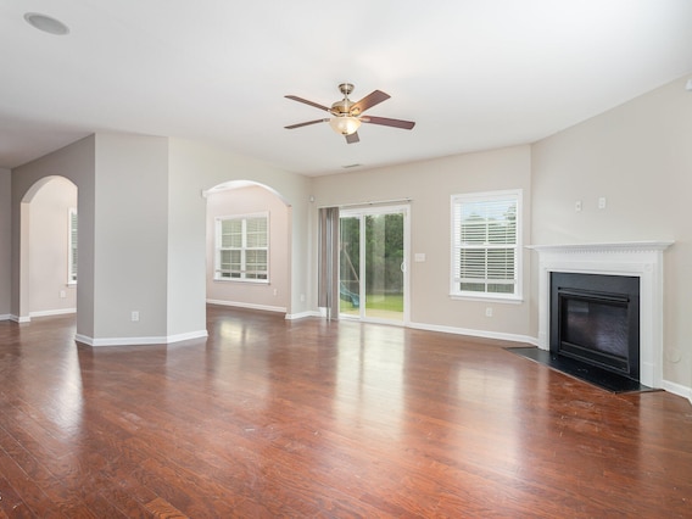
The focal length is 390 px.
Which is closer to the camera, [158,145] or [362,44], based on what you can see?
[362,44]

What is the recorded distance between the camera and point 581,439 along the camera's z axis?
99.2 inches

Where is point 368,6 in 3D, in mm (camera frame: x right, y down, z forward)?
(140, -1562, 2399)

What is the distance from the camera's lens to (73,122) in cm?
460

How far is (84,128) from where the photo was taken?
191 inches

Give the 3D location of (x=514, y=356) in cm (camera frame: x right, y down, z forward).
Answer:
(201, 116, 461)

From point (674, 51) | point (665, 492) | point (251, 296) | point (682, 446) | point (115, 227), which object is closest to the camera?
point (665, 492)

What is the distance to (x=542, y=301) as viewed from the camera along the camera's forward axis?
16.0ft

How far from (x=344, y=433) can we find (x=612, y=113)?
13.4 feet

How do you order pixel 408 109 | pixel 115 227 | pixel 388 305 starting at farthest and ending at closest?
pixel 388 305 > pixel 115 227 > pixel 408 109

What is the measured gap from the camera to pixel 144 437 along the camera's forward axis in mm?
2527

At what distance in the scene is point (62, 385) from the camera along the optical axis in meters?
3.54

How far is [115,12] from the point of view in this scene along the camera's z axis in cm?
249

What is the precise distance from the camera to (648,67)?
10.3 feet

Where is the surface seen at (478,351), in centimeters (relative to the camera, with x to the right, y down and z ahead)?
(166, 115, 485)

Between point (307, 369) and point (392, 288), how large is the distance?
116 inches

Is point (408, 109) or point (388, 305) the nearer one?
point (408, 109)

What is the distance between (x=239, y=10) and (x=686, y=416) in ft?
13.9

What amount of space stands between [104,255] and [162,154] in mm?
1519

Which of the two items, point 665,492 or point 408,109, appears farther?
point 408,109

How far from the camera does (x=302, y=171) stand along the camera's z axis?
713 centimetres

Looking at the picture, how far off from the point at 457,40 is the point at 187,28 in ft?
6.17

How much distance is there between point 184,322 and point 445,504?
4542 mm
